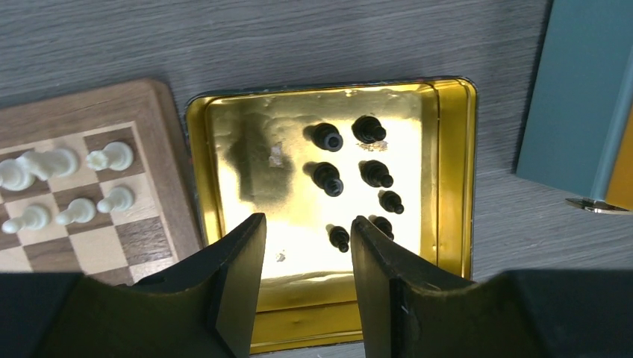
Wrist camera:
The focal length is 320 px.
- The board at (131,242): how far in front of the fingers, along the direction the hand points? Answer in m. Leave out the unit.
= 0.026
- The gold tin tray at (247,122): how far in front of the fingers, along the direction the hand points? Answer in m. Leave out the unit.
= 0.096
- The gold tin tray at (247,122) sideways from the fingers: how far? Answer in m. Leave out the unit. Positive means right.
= -0.042
